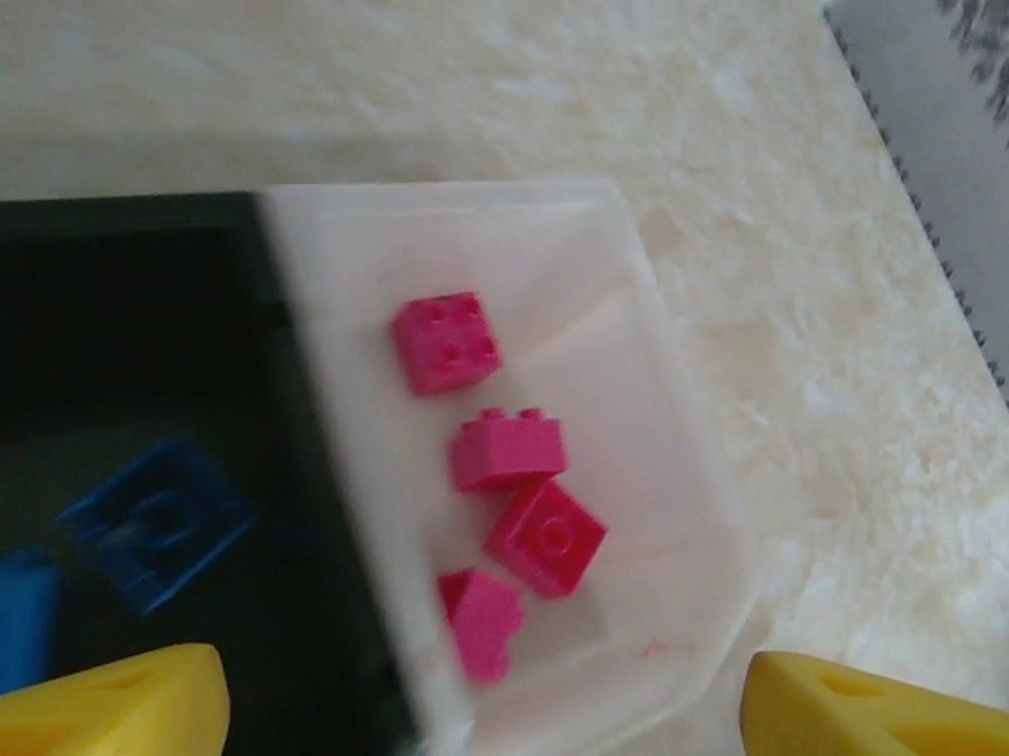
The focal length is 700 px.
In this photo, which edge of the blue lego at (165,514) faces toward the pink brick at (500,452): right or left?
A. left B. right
B

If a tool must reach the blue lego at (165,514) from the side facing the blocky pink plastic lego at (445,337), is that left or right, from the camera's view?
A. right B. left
A

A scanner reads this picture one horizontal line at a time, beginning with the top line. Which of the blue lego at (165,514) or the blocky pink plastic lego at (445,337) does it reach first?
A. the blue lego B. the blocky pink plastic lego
B

